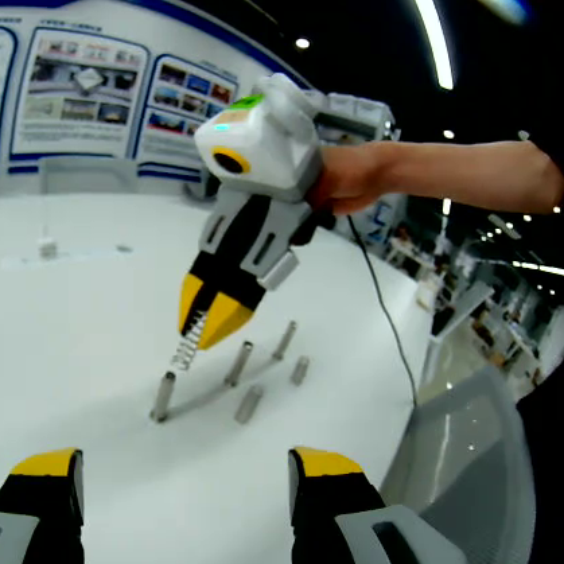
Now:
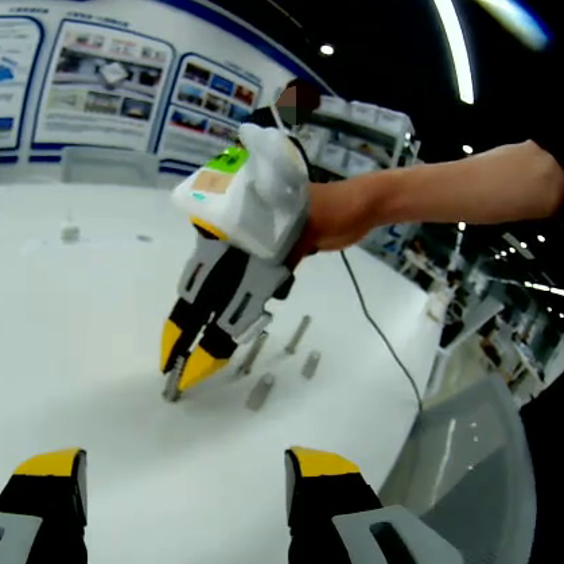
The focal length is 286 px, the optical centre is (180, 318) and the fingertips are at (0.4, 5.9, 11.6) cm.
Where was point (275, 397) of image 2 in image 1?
[264, 407]
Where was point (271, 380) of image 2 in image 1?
[259, 390]
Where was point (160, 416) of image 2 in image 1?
[150, 435]
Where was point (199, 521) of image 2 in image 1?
[196, 536]
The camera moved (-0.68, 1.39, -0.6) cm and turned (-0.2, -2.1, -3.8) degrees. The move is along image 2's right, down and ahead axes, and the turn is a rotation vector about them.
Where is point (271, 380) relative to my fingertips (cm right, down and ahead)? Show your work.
Same point in image 1: (259, 390)
Lens distortion: too large to triangulate
Estimated depth ≈ 30.8 cm
Right of the camera ≈ 10.3 cm
Down from the camera ≈ 7.0 cm
Offset = (right, down, depth) - fingertips = (10.3, 7.0, 30.8) - (0.4, 5.9, 11.6) = (9.9, 1.1, 19.2) cm
Between the fingers? no
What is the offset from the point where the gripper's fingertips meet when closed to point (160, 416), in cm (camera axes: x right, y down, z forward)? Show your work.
Same point in image 1: (150, 435)
Lens distortion: too large to triangulate
Estimated depth ≈ 24.8 cm
Right of the camera ≈ -1.8 cm
Down from the camera ≈ 8.9 cm
Offset = (right, down, depth) - fingertips = (-1.8, 8.9, 24.8) - (0.4, 5.9, 11.6) = (-2.2, 3.0, 13.2) cm
Between the fingers? no
